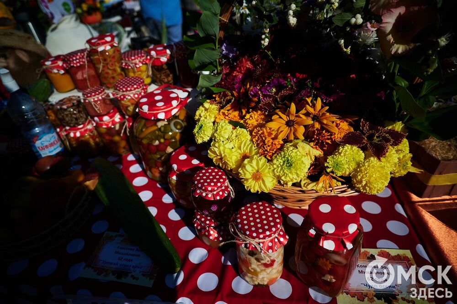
* **the red polka dot lid located at [333, 222] physical width:** 95 mm.
* **object width the green zucchini located at [134, 216]:** 73 mm.
* **further back: the small jar with twine located at [259, 243] or the jar with green pickles located at [161, 128]:** The jar with green pickles.
* **the small jar with twine located at [259, 243] length:** 146 mm.
* **the small jar with twine located at [259, 243] width across:** 90 mm.
* **greater camera distance (the green zucchini located at [134, 216], the red polka dot lid located at [333, 222]):** The green zucchini.
* **estimated width of the jar of pickled vegetables located at [328, 245]:** 108 mm.
* **the red polka dot lid located at [333, 222] to the jar with green pickles located at [161, 128] dist:** 452 mm.
